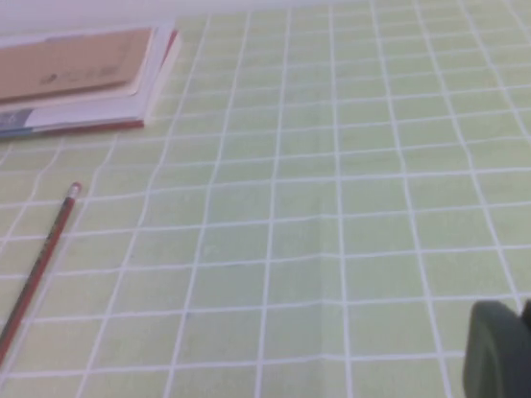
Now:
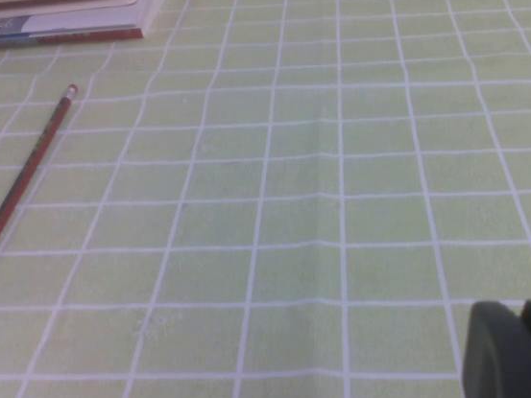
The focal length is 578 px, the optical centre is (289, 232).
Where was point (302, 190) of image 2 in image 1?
[305, 295]
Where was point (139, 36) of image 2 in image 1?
[141, 126]
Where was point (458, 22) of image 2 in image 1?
[452, 104]
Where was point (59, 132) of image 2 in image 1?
[63, 235]
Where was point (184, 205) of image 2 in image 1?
[189, 315]
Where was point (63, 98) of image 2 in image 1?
[67, 198]
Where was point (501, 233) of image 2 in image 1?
hidden
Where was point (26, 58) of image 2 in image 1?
[30, 151]
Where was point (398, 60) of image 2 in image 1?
[394, 148]
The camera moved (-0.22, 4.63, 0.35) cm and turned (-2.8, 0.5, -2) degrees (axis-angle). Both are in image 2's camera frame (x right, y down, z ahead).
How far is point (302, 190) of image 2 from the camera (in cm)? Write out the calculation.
Same point in image 1: (305, 295)
Lens distortion: small
Without the rotation = (305, 295) rotated by (2.8, -0.5, 2) degrees = (298, 267)
Shift in y = 267 - 190 = 77 px
Pixels from centre = 267 - 232 = 35 px
Depth = (focal length * move down - pixels from centre * move ahead) / shift = (578 * 4.63 - 35 * 0.35) / 77 = (2676.14 - 12.25) / 77 = 2663.89 / 77 = 34.6 cm
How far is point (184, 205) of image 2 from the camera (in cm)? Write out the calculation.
Same point in image 1: (189, 315)
Lens distortion: small
Without the rotation = (189, 315) rotated by (2.8, -0.5, 2) degrees = (182, 283)
Shift in y = 283 - 205 = 78 px
Pixels from centre = 283 - 232 = 51 px
Depth = (focal length * move down - pixels from centre * move ahead) / shift = (578 * 4.63 - 51 * 0.35) / 78 = (2676.14 - 17.85) / 78 = 2658.29 / 78 = 34.1 cm
